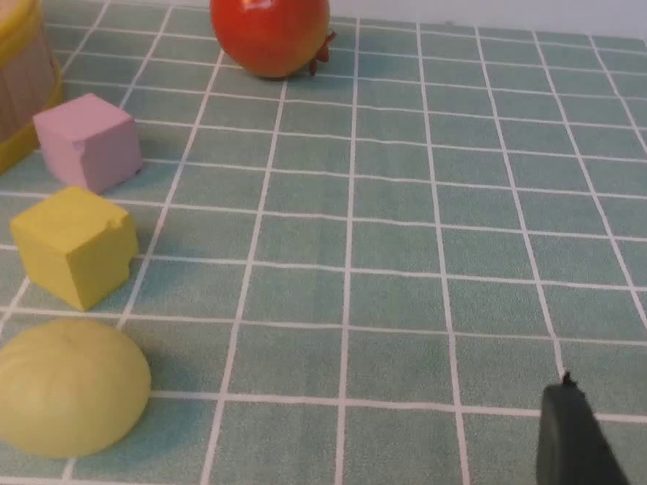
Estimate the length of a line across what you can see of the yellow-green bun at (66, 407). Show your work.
Actual size ≈ 4.9 cm
Endpoints: (66, 319), (66, 458)
Size in the image = 458 − 319 = 139 px
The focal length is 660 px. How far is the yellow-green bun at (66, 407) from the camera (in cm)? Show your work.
Distance = focal length × actual size ÷ size in the image = 660 × 4.9 ÷ 139 = 23.3 cm
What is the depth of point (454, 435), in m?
0.27
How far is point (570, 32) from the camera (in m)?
0.56
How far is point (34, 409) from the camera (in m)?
0.22
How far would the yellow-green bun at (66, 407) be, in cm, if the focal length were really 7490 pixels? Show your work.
Distance = focal length × actual size ÷ size in the image = 7490 × 4.9 ÷ 139 = 264.0 cm
